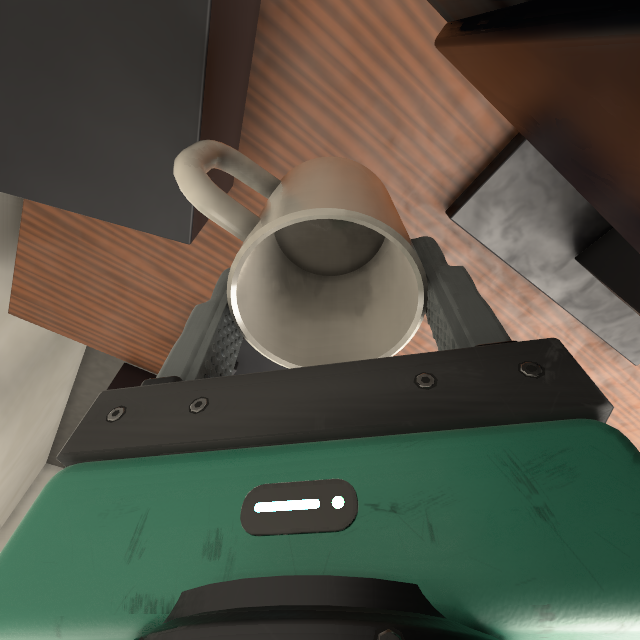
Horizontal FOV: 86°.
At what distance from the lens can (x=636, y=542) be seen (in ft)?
0.143

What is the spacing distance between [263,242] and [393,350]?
0.084 m

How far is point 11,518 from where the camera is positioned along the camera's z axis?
6.399 ft

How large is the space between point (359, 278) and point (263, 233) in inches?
3.85

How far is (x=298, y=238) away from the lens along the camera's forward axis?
199 mm

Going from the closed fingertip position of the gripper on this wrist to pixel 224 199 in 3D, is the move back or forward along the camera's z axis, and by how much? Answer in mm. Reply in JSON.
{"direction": "back", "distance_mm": 44}

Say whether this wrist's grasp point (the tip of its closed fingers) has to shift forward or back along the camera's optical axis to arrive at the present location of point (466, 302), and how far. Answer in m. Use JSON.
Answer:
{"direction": "back", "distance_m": 0.055}

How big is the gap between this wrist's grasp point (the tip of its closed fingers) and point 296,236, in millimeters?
46

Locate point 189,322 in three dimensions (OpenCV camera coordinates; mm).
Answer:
(-50, 1, 130)

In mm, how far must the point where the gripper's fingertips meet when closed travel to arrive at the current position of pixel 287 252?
50

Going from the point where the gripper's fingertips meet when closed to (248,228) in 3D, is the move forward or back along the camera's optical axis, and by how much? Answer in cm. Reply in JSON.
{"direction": "back", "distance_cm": 4.0}

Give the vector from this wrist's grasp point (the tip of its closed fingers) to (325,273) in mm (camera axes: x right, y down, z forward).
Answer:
(0, -5, 49)

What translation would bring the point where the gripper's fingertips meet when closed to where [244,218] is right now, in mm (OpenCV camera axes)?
(-31, -13, -41)

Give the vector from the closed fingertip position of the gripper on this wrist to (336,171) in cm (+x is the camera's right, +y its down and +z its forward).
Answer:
(0.4, -4.1, -1.6)

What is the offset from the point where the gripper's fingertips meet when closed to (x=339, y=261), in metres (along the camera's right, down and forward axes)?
(0.008, -0.012, 0.044)

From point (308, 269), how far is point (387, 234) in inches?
4.09

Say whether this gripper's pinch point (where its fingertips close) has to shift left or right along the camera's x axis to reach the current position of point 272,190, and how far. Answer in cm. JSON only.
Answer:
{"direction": "left", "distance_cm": 2.7}

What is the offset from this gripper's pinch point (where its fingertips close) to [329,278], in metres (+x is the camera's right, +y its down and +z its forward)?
(0.002, -0.002, 0.048)

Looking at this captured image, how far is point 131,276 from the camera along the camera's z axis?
458 mm

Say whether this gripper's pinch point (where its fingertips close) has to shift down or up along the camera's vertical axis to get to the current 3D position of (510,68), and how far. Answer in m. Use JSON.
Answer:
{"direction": "up", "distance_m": 0.038}
